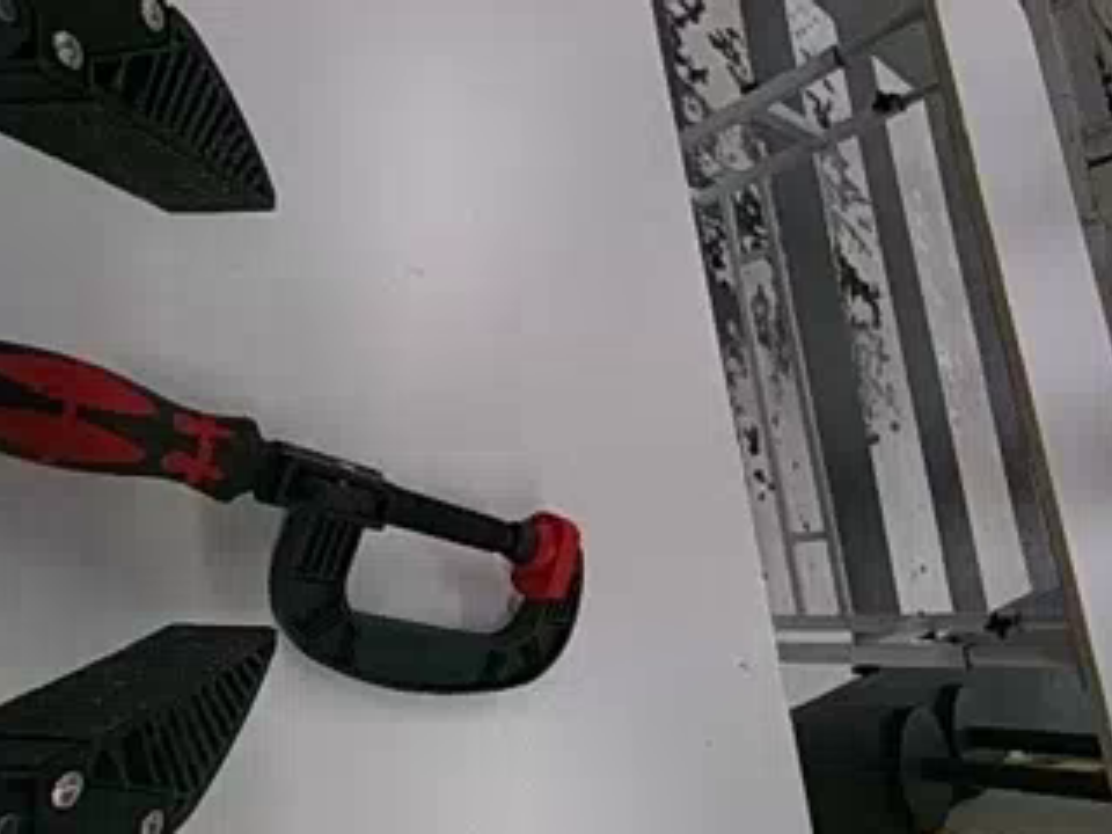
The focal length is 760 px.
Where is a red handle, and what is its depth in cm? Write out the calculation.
Location: (15, 397)
Endpoints: (76, 468), (101, 370)
Size in pixels = √((101 - 76)² + (468 - 370)²) = 101 px
Physical size ≈ 2.3 cm
Distance from the camera = focal length × physical size / size in pixels = 760 × 2.3 / 101 = 17.3 cm
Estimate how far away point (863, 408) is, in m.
2.321
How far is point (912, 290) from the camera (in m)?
2.817
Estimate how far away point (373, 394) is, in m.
0.263
